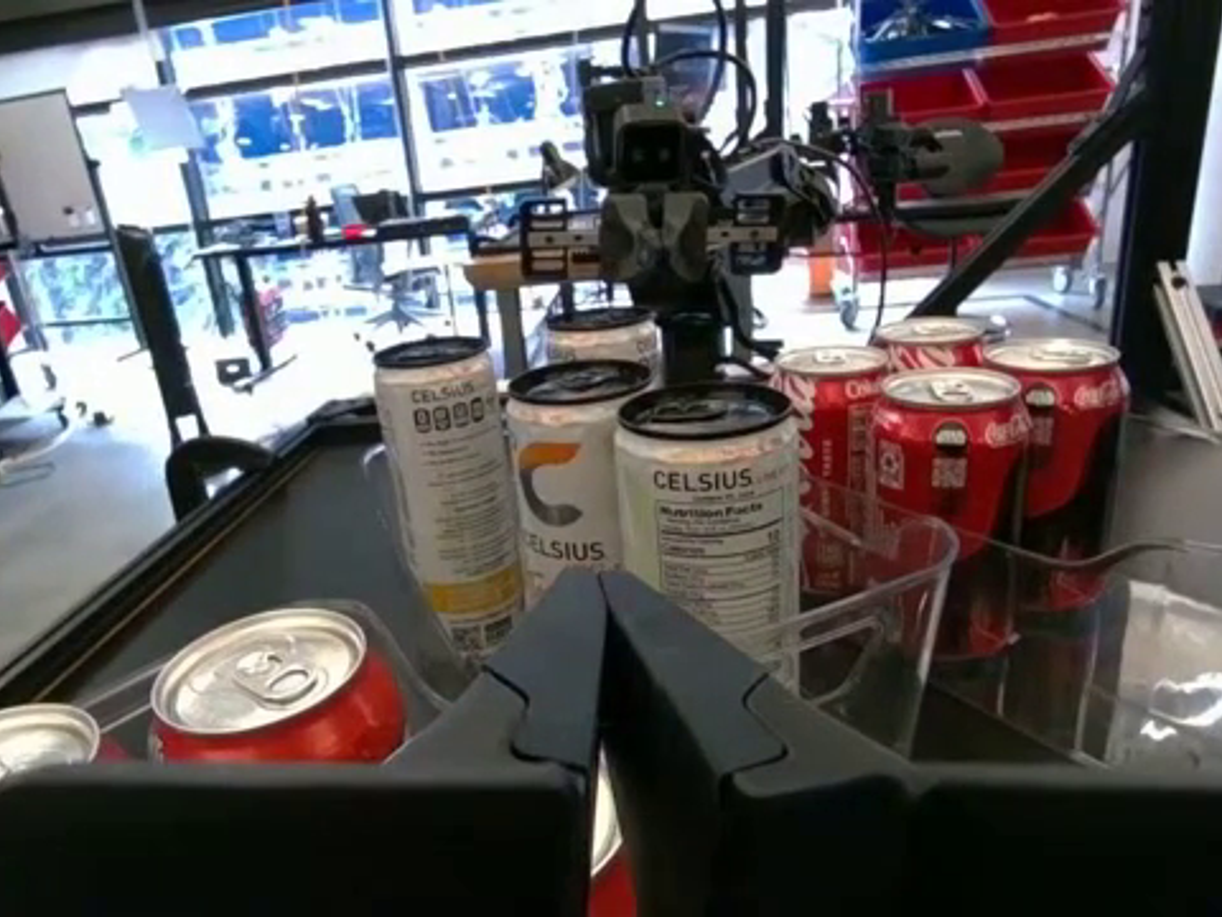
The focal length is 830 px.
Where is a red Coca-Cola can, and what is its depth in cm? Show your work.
Pixel: (278, 691)
Edges: (156, 685), (395, 685)
Span in pixels = 395 − 156 = 239 px
Real span ≈ 6.8 cm
Depth = focal length × real span ÷ span in pixels = 830 × 6.8 ÷ 239 = 23.6 cm
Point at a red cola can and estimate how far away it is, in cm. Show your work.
Pixel: (953, 419)
Edges: (950, 370), (950, 661)
Span in pixels = 661 − 370 = 291 px
Real span ≈ 13.3 cm
Depth = focal length × real span ÷ span in pixels = 830 × 13.3 ÷ 291 = 37.9 cm
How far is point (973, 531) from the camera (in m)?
0.359
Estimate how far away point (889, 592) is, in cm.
32.4
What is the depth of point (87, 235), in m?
3.398
